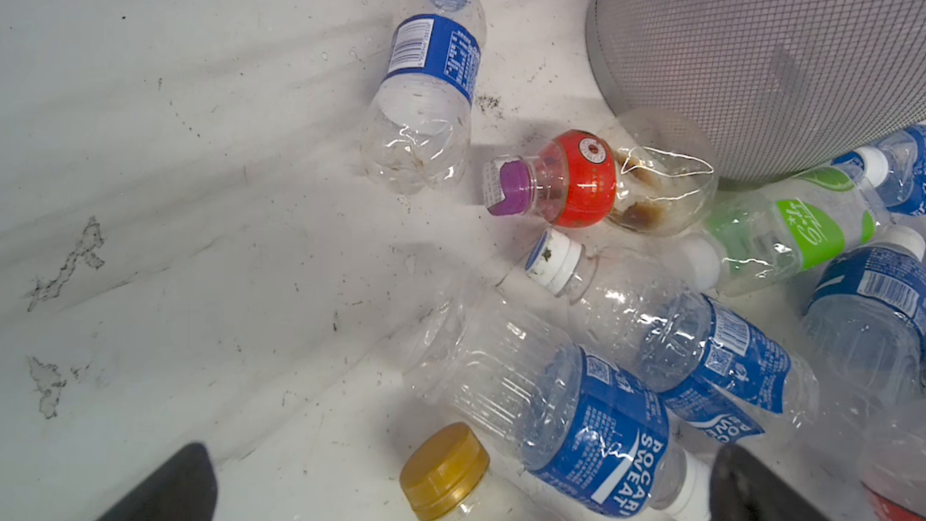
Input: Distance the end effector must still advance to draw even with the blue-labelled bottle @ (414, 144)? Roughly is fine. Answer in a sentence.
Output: The remaining forward travel before the fingers are even with the blue-labelled bottle @ (414, 144) is 18 centimeters.
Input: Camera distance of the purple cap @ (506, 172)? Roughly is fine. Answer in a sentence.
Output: The distance from the camera to the purple cap @ (506, 172) comes out to 28 centimeters.
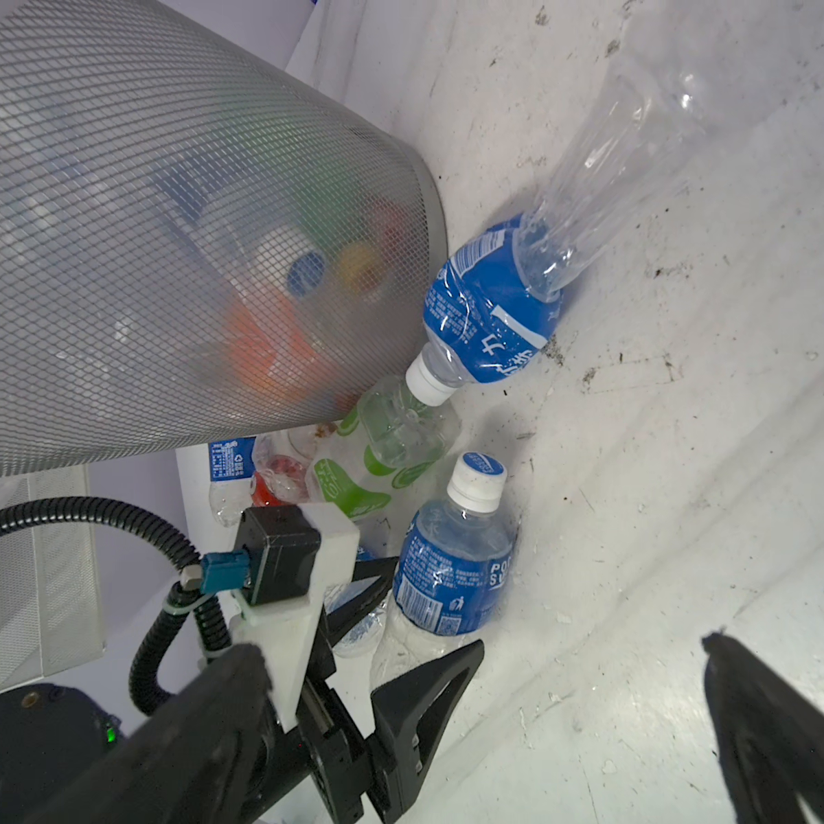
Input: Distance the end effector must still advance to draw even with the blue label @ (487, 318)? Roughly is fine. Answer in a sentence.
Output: The remaining forward travel before the fingers are even with the blue label @ (487, 318) is 16 centimeters.
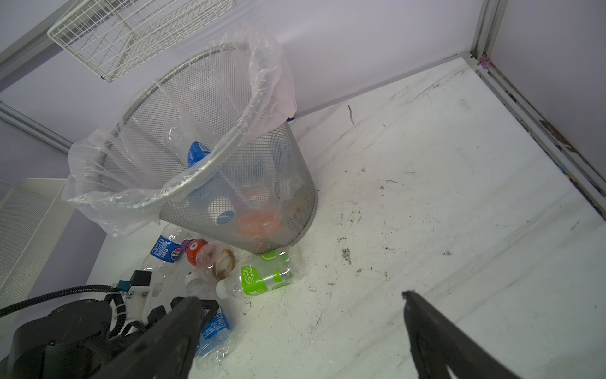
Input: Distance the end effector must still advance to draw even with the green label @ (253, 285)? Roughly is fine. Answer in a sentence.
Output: The remaining forward travel before the fingers are even with the green label @ (253, 285) is 19 centimeters.
